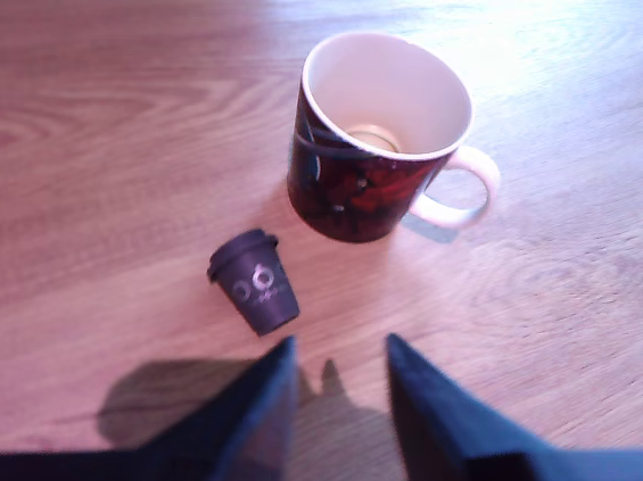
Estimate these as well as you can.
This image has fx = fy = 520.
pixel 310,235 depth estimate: 28.1 centimeters
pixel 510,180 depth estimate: 33.9 centimeters
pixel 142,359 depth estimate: 22.8 centimeters
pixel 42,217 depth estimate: 25.1 centimeters
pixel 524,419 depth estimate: 25.3 centimeters
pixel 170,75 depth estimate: 32.0 centimeters
